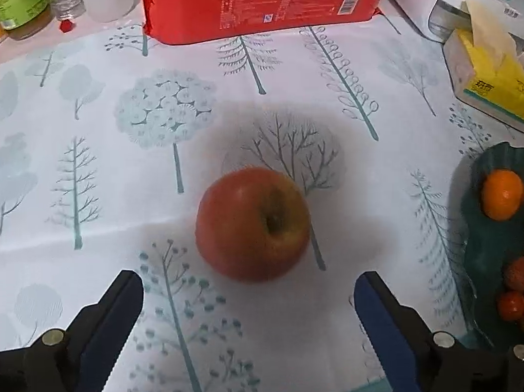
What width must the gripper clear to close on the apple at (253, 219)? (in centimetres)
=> About 6.1 centimetres.
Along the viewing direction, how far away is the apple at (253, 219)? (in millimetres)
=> About 153 millimetres.
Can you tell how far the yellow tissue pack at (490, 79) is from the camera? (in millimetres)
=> About 241 millimetres.
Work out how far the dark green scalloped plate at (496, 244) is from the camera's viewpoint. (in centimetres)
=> About 20.7 centimetres.
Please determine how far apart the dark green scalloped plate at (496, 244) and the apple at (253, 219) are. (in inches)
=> About 9.1 inches.
